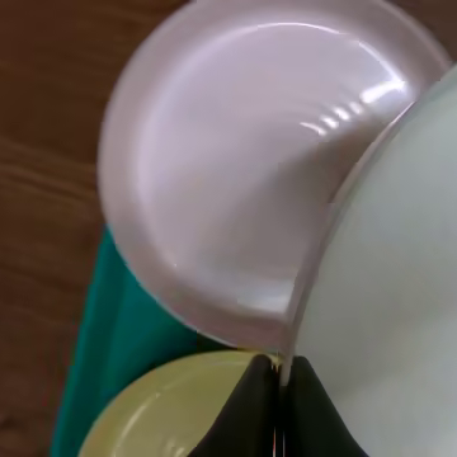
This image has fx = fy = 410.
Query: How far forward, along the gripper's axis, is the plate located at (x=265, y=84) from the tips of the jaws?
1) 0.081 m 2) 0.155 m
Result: 2) 0.155 m
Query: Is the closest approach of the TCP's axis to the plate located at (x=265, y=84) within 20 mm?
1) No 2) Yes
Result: 1) No
